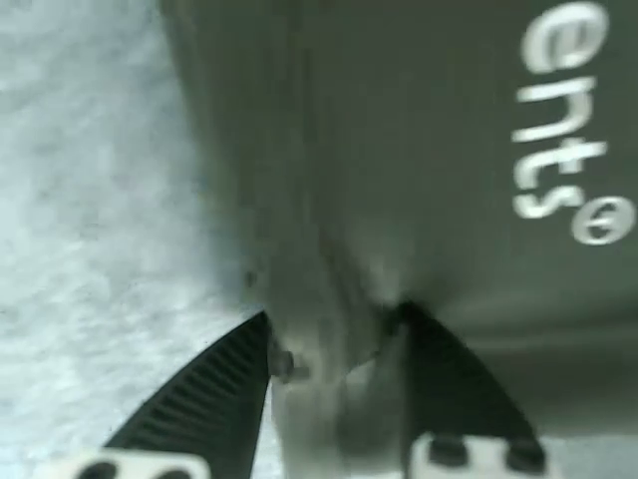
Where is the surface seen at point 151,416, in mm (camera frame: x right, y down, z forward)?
(-32, 34, 87)

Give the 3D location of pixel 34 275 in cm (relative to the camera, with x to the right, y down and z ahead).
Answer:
(-6.3, 0.8, 10.1)

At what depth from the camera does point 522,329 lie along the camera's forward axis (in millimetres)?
116

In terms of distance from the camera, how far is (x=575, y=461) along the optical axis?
16.5 centimetres

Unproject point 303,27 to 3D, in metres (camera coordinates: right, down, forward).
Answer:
(-0.002, -0.036, 0.077)

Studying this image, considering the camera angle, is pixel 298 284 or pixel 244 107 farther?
pixel 298 284

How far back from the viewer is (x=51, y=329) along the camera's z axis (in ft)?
0.360

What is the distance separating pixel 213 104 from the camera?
0.082 meters

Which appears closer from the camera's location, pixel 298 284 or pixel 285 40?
pixel 285 40

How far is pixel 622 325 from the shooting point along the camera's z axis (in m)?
0.116

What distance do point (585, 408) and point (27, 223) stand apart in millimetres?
144

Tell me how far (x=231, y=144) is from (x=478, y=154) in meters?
0.049

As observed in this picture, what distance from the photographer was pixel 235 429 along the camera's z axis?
3.49 inches

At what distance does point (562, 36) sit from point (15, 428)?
0.165 meters

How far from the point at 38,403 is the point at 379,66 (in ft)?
0.404

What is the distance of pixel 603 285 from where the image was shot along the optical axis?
0.110 meters

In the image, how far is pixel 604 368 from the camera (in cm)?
11.9

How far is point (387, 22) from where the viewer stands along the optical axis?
3.17 inches

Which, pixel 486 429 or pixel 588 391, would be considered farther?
pixel 588 391

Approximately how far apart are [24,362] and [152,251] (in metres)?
0.049

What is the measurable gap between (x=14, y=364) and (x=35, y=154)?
0.060 metres
